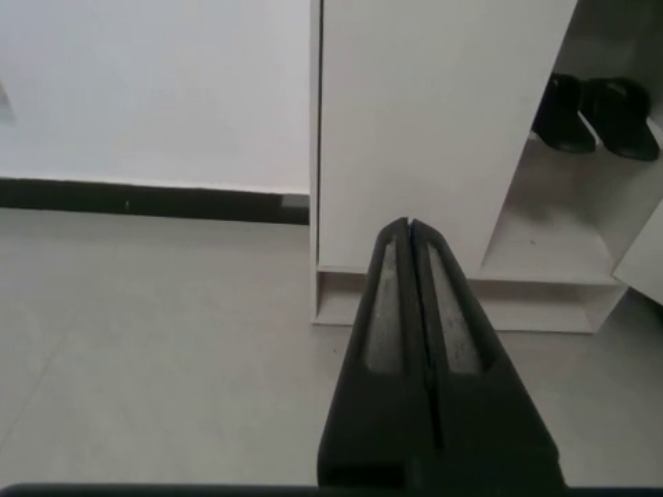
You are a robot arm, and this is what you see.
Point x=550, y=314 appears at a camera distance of 0.765 m.
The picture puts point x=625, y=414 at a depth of 0.650 m.
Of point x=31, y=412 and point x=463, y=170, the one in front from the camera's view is point x=463, y=170.
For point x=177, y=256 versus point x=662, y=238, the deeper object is point x=177, y=256.
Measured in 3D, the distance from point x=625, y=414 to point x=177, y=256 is 0.794 m.
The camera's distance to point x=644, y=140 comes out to 0.545 m.
